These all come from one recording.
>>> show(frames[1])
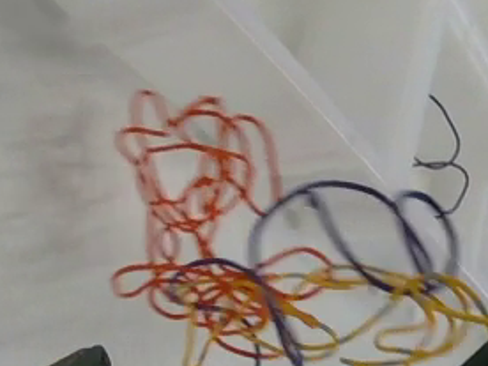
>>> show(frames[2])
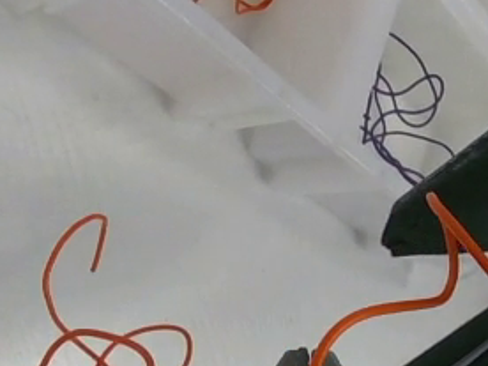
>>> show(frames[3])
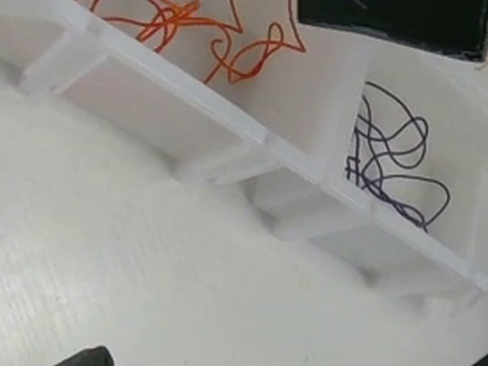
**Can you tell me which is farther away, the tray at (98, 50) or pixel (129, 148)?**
pixel (129, 148)

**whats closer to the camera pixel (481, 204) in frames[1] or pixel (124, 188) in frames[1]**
pixel (124, 188) in frames[1]

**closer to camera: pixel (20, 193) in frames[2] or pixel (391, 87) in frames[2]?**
pixel (20, 193) in frames[2]

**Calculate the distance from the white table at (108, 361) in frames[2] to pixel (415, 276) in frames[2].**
23.9 cm

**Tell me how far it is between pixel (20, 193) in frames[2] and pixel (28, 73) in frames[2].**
5.0 cm

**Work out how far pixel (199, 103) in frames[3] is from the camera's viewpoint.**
30.6 cm

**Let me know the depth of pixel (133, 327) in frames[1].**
29.0 cm

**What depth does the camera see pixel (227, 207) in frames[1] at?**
33.7 cm

